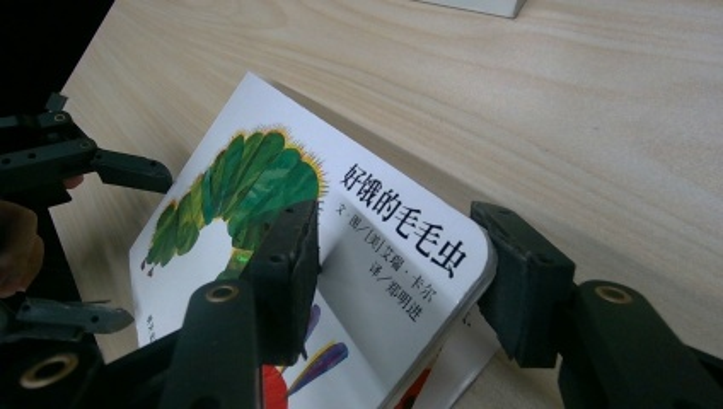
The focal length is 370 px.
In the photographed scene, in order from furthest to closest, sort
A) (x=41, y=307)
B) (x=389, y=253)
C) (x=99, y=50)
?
(x=99, y=50), (x=41, y=307), (x=389, y=253)

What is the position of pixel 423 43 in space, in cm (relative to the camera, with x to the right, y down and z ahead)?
(2.9, -7.4, 17.1)

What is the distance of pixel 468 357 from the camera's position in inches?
4.49

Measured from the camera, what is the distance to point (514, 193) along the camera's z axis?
0.432ft

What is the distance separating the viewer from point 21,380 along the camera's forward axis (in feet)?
0.166

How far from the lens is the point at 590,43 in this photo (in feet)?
0.434

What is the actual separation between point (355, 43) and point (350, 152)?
0.305ft

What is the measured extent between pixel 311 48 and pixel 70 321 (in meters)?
0.180

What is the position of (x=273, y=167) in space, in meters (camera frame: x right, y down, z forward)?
(-0.038, -0.016, 0.163)

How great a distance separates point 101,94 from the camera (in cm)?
35.2

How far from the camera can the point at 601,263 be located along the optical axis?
0.113 m

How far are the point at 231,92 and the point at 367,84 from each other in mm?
106

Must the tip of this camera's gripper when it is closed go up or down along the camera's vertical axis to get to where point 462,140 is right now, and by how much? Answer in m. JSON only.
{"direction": "up", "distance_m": 0.032}

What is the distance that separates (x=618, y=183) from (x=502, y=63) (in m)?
0.064

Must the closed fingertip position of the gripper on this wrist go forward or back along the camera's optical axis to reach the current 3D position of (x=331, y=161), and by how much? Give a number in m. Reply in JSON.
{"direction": "forward", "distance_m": 0.022}

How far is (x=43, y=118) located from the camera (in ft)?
0.670

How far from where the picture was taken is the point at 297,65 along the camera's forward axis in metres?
0.212

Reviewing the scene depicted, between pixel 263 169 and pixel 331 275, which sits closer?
pixel 331 275

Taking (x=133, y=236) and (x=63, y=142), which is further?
(x=133, y=236)

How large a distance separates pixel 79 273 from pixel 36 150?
0.123 meters

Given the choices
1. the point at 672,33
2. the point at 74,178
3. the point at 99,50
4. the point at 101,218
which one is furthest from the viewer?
the point at 99,50

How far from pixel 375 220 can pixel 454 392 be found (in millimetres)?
68

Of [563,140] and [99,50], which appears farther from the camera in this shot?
[99,50]

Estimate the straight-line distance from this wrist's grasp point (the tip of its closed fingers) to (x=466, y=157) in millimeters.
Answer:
52

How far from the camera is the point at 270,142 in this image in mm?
172

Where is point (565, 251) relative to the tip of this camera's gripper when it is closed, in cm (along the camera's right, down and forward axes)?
(5.7, 0.9, 0.6)

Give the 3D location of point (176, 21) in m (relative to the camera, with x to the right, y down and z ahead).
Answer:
(-0.156, -0.155, 0.311)
